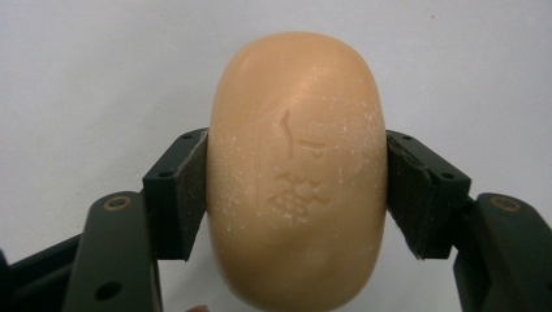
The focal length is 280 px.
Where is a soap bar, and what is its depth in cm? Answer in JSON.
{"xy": [297, 150], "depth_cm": 8.0}
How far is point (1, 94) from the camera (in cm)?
14.4
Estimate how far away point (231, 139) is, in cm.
8.5
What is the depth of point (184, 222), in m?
0.08
